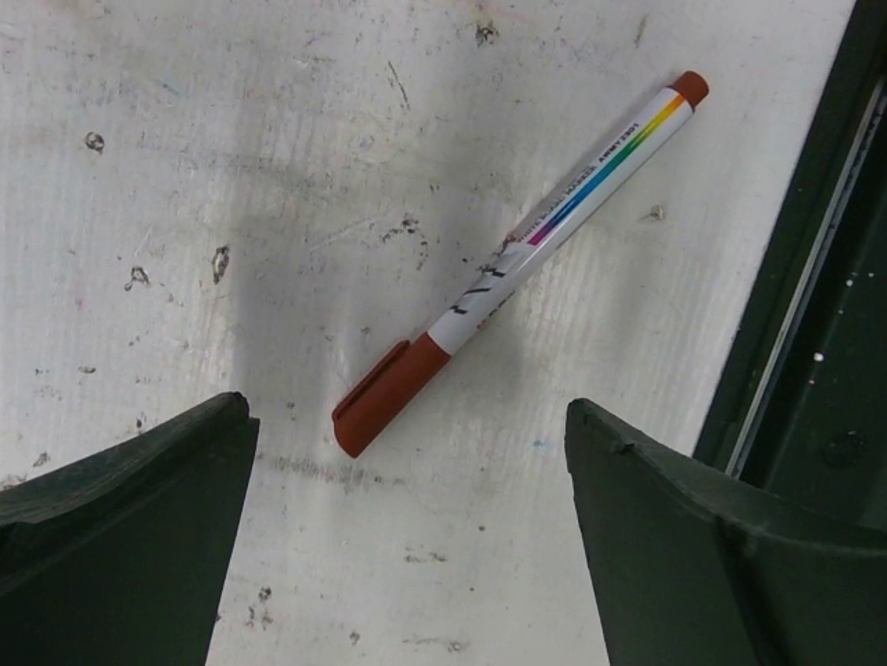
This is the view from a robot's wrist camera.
width across the red cap at column 410, row 364 (centimeters):
1.5
physical length of the red cap at column 410, row 364 (centimeters):
4.1
